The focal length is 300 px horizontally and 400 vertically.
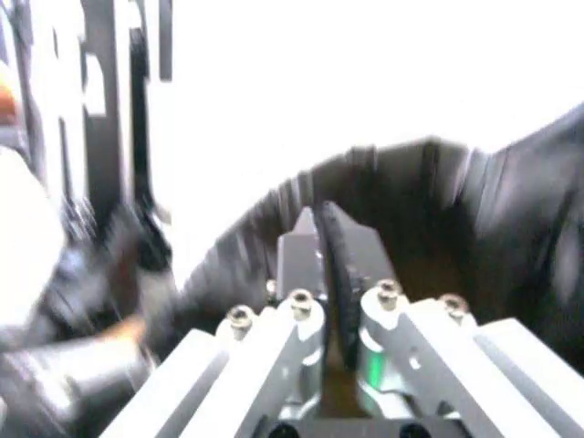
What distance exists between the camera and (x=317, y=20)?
45.2cm

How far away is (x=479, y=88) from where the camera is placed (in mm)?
333

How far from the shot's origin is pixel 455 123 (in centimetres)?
35.2

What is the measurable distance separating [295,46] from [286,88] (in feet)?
0.168

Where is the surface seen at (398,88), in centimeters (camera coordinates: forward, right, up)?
(38.9, 14.5, 13.2)

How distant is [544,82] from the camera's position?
298 mm

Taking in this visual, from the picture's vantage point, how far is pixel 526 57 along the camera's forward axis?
305 millimetres

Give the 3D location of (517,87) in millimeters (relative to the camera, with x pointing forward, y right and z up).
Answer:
(311, 245, 107)

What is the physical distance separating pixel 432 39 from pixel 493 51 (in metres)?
0.066

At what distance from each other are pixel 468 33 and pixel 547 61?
7.9 cm

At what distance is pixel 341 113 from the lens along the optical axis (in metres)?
0.444

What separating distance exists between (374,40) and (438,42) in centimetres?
8.3

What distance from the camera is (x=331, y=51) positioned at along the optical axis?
17.46 inches

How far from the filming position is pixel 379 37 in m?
0.397

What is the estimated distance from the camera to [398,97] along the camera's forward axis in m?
0.391

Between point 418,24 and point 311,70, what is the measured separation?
0.163 meters

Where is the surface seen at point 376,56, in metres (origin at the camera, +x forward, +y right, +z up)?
(0.402, 0.120, 0.169)
